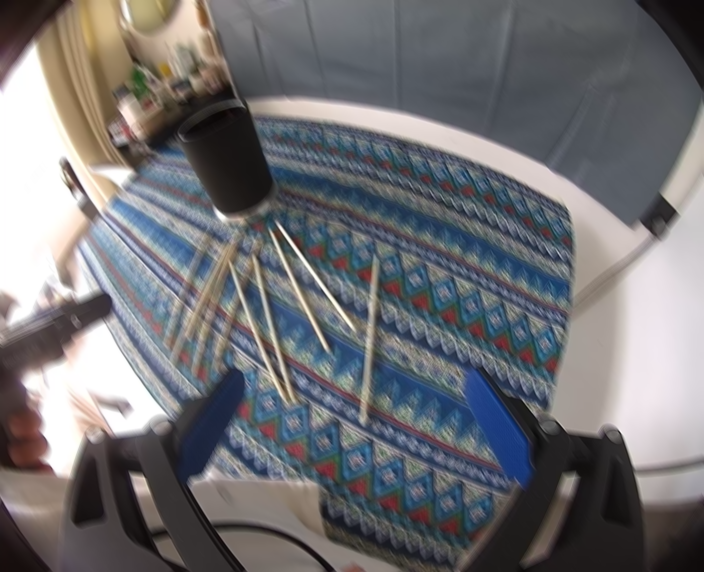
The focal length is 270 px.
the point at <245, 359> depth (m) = 0.292
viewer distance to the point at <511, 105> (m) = 0.346
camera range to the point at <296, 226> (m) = 0.375
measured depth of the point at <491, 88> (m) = 0.342
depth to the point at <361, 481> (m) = 0.223
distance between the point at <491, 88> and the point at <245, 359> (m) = 0.596
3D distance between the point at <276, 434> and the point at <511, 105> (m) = 0.633
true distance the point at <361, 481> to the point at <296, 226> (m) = 0.333
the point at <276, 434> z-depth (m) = 0.250
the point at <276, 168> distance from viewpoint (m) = 0.450
